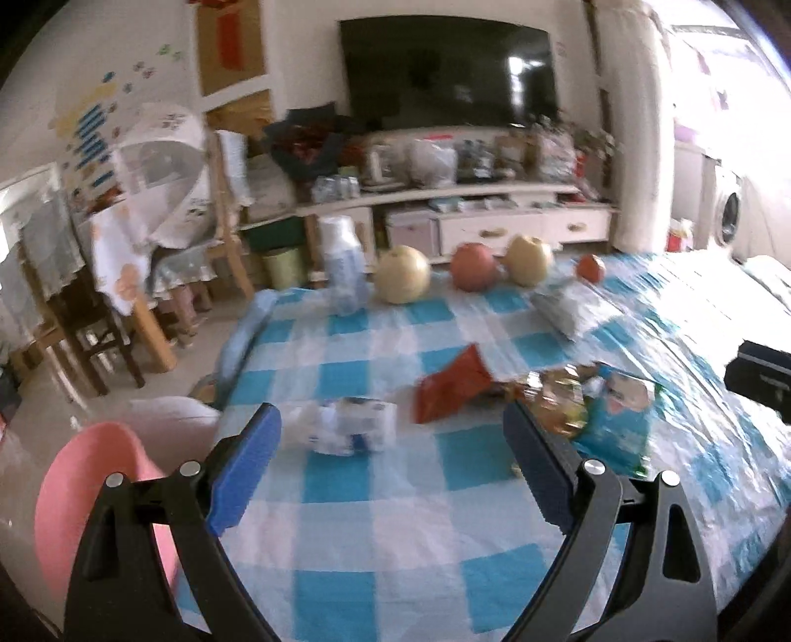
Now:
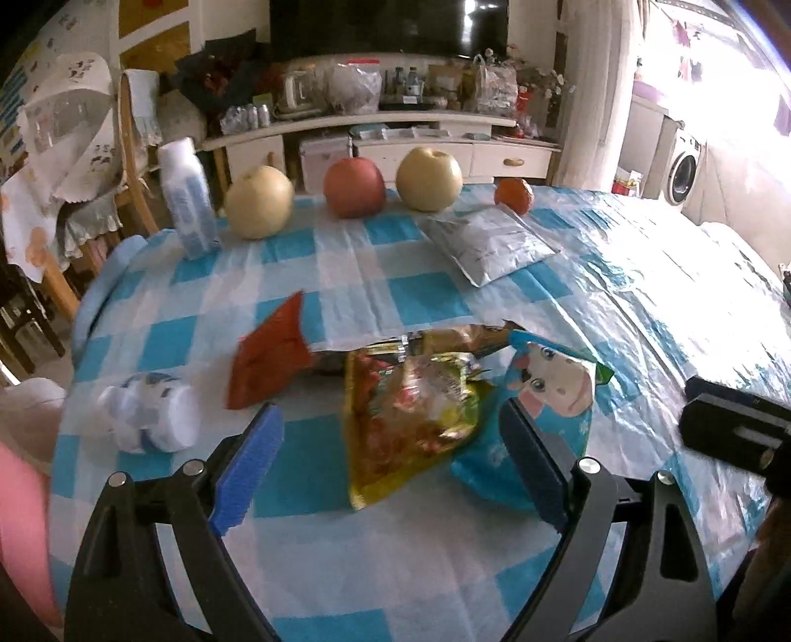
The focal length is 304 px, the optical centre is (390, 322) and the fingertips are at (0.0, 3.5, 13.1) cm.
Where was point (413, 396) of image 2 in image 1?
[552, 402]
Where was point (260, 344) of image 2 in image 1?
[451, 376]
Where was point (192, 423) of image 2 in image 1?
[393, 432]
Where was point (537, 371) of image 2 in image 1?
[618, 388]
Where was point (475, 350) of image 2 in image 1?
[579, 378]
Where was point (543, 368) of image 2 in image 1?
[621, 386]
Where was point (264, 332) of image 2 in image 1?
[453, 367]
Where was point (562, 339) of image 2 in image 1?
[631, 371]
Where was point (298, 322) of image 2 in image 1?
[480, 361]
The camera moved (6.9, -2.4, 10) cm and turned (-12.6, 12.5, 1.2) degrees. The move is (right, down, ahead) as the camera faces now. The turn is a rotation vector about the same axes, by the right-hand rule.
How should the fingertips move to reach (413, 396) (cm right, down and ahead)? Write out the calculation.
Same point in image 1: (552, 402)
Lens distortion: too large to triangulate
Estimated depth: about 14.2 cm
Right of the camera = (x - centre x) * depth / focal length = (413 - 390) * 14.2 / 304 = 1.1 cm
Down from the camera = (y - centre y) * depth / focal length = (396 - 322) * 14.2 / 304 = 3.5 cm
From the fingertips = (right, down, depth) - fingertips = (1.1, 3.5, 14.2) - (0.0, 3.5, 13.1) = (1.1, 0.0, 1.1) cm
Between the fingers? maybe
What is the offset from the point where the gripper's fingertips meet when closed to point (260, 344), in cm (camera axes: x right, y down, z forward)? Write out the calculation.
Same point in image 1: (451, 376)
Lens distortion: too large to triangulate
Estimated depth: about 15.9 cm
Right of the camera: about -7.3 cm
Down from the camera: about 1.2 cm
From the fingertips = (right, down, depth) - fingertips = (-7.3, 1.2, 15.9) - (0.0, 3.5, 13.1) = (-7.3, -2.3, 2.8) cm
Between the fingers? no
